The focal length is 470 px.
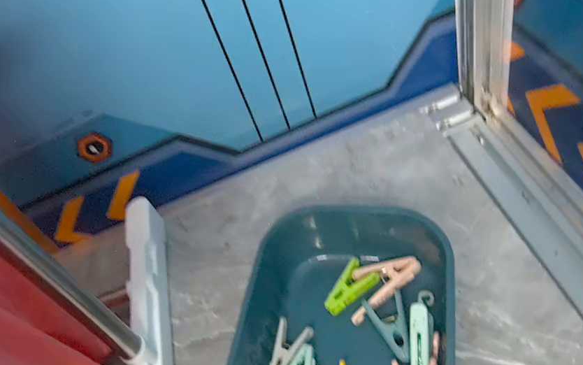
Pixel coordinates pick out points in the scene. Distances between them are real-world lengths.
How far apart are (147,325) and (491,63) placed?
45.8 cm

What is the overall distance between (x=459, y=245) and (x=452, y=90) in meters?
0.215

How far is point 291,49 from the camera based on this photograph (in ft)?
1.754

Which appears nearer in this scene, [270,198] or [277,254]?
[277,254]

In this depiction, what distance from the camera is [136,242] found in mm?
517

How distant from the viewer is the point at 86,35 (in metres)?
0.454

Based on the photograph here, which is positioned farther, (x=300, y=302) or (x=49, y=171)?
(x=49, y=171)

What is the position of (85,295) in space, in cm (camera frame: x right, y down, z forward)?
(-16.3, 8.3, 35.0)

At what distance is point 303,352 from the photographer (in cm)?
42.3

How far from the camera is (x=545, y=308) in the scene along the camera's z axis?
415mm

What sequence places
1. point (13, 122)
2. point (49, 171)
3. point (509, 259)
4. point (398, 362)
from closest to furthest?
point (398, 362)
point (509, 259)
point (13, 122)
point (49, 171)

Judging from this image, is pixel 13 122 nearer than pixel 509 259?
No

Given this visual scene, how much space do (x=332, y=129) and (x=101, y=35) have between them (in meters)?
0.298

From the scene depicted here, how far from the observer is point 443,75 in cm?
61.9

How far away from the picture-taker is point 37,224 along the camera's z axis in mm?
591

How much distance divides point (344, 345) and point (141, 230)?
10.05 inches

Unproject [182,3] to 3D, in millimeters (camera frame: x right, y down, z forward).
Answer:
(-113, -168, 463)

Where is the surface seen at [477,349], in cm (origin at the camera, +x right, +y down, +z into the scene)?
(14.5, 12.5, 40.6)

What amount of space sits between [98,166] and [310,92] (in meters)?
0.275

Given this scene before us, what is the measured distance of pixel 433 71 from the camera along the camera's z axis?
61.1 centimetres

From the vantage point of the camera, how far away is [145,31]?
18.48 inches

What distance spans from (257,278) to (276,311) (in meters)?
0.047

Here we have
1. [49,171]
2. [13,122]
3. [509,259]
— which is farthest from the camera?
[49,171]
